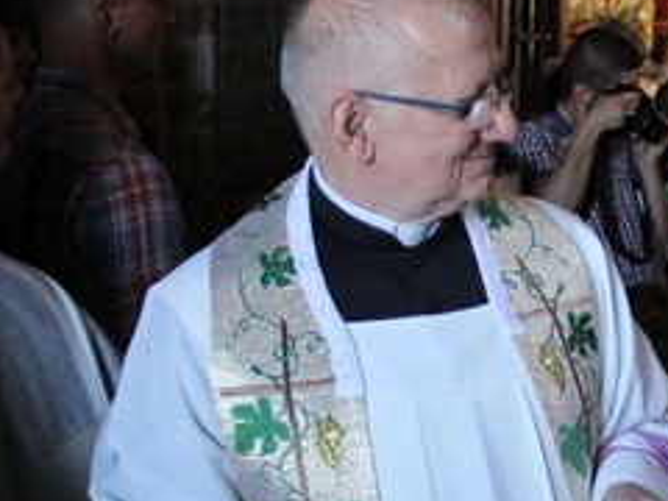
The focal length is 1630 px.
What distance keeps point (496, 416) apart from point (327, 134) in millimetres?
414

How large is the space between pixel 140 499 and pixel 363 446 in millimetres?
271

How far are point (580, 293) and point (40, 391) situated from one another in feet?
2.63

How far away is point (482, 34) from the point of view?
2015 millimetres

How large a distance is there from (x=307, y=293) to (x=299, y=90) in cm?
26

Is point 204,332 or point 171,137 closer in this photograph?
point 204,332

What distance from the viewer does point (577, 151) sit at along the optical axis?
4.65 meters

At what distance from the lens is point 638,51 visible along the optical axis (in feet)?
16.6

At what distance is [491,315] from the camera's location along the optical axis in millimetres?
2110

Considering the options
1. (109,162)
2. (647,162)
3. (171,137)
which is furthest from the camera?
(171,137)

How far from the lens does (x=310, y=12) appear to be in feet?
6.82

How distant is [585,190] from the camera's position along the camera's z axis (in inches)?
184

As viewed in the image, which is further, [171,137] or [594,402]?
[171,137]

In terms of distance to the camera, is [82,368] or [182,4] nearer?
[82,368]

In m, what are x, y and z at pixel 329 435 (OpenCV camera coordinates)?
(0.00, 0.23, 2.01)

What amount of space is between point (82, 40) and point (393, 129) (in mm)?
1524

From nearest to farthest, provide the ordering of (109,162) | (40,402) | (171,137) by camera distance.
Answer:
1. (40,402)
2. (109,162)
3. (171,137)

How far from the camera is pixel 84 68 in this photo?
3391 mm

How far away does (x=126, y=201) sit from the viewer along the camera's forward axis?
308 cm

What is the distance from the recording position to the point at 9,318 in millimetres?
2421

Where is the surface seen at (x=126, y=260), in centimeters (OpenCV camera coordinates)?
(-37, 2, 307)

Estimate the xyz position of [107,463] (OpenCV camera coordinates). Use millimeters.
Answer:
(-275, 262, 2054)

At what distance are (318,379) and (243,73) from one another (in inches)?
160
